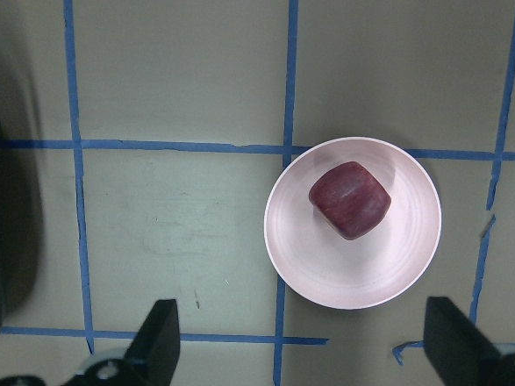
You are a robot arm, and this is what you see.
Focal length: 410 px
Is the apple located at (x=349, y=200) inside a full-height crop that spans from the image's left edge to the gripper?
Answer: no
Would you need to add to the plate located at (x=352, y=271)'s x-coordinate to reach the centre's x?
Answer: no
